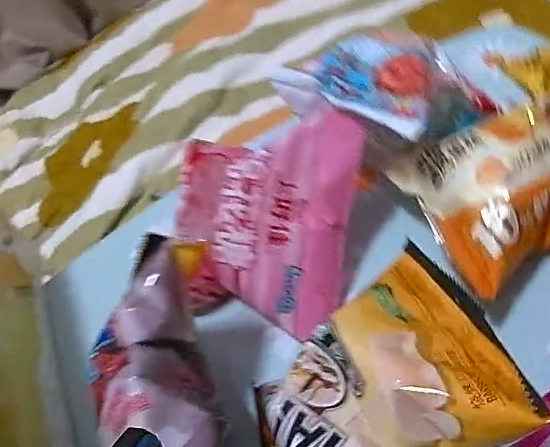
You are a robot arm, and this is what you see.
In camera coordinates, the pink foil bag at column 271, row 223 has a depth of 24.1 cm.
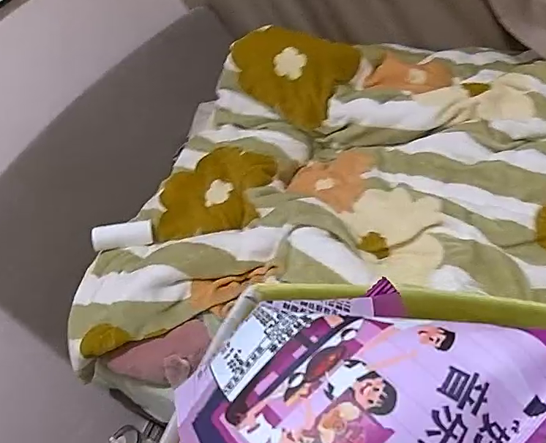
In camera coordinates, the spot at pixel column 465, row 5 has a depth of 106.4 cm.
